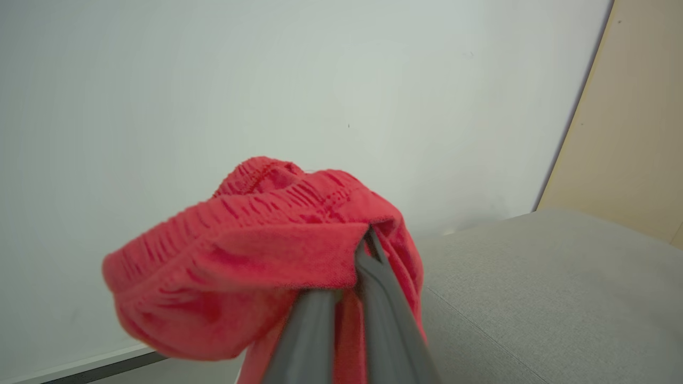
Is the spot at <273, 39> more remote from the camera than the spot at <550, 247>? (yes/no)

No

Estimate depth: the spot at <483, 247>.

64.2 centimeters

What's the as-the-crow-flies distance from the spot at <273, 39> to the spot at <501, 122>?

94.0 centimeters

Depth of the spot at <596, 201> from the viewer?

123.8 centimeters

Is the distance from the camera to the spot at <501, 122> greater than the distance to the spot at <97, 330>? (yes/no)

Yes

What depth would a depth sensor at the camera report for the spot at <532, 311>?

45.6 centimeters

